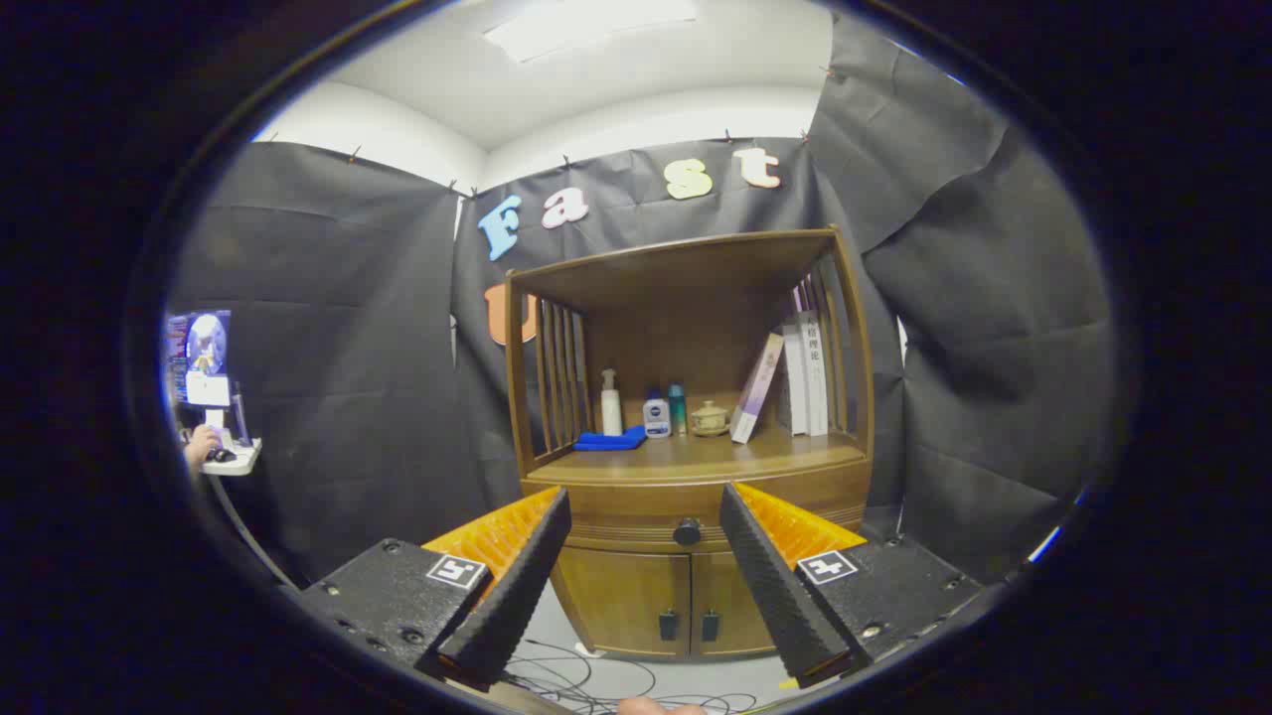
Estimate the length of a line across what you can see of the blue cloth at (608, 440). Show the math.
True span ≈ 16.3 cm
Edge pixels: (573, 445), (645, 436)
Span in pixels = √((645 − 573)² + (445 − 436)²) = 73 px
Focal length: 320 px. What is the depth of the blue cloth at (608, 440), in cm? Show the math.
Distance = focal length × true span / span in pixels = 320 × 16.3 / 73 = 71.5 cm
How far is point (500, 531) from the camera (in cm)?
9.3
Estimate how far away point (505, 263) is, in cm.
132.0
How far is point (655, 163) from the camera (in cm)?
136.0
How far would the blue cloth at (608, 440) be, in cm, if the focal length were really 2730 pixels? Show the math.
Distance = focal length × true span / span in pixels = 2730 × 16.3 / 73 = 609.6 cm
